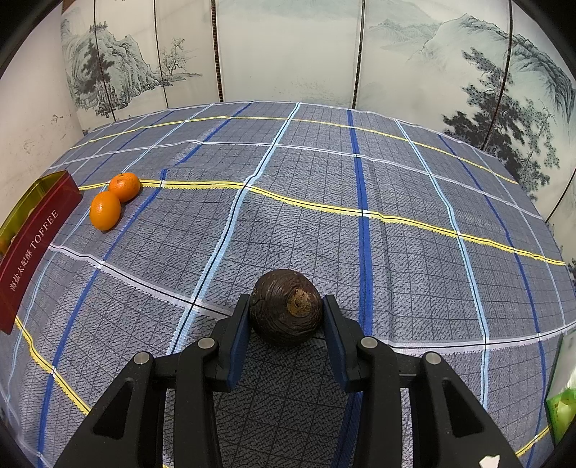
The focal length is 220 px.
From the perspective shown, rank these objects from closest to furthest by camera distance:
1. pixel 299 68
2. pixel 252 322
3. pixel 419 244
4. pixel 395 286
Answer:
pixel 252 322
pixel 395 286
pixel 419 244
pixel 299 68

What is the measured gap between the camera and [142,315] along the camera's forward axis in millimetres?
117

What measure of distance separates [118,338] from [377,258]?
0.19m

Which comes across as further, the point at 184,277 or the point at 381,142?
the point at 381,142

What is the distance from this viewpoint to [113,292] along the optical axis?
0.412ft

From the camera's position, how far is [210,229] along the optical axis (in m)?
0.17

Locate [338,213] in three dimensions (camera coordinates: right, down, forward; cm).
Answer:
(4.2, -2.5, 17.5)

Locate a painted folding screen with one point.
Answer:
(288, 47)

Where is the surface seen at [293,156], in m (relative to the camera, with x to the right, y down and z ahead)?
(0.008, -0.100, 0.237)

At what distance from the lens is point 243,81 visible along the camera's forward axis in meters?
0.63

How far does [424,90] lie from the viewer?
0.47 meters

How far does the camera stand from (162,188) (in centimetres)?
20.3

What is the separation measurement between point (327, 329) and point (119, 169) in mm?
343

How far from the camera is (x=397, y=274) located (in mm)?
137

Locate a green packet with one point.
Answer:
(562, 407)

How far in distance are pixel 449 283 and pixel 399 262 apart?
0.149ft

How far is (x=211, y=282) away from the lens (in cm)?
13.6

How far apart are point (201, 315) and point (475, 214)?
28.6cm

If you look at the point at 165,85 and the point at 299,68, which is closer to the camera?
the point at 299,68
